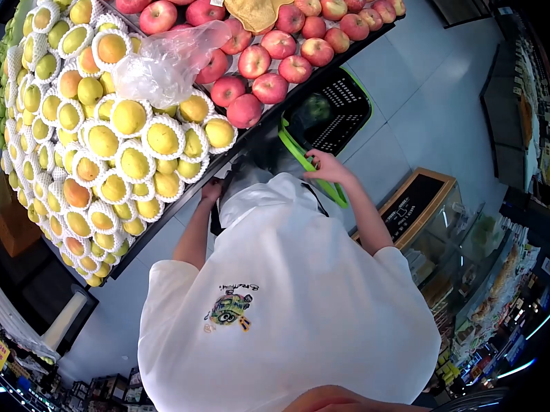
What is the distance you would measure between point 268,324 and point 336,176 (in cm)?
43.1

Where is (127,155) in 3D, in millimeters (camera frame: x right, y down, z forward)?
(-302, -101, 347)

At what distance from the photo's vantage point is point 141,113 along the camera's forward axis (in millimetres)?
307

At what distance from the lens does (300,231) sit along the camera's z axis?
1.250 ft

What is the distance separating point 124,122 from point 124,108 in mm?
26

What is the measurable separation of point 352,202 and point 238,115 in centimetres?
35.0

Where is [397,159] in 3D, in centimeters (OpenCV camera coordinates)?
(107.7, -38.2, 159.4)

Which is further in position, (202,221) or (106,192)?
(202,221)

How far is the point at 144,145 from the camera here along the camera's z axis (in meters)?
0.358

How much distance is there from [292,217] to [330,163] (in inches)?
9.28

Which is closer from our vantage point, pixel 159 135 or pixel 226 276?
pixel 226 276

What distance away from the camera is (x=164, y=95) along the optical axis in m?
0.295

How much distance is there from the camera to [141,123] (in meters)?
0.320

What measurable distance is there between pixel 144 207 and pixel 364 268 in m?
0.516

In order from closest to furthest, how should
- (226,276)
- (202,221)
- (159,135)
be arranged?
(226,276), (159,135), (202,221)

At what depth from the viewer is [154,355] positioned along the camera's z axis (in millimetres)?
176

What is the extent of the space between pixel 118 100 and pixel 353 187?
582 millimetres

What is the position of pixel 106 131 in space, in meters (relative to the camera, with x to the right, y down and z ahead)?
(-0.332, -0.144, 0.300)

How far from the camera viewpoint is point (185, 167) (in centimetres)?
46.0

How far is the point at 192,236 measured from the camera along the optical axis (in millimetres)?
492

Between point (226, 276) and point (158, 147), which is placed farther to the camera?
point (158, 147)

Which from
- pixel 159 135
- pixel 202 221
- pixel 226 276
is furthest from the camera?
pixel 202 221

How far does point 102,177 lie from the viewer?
0.353 metres
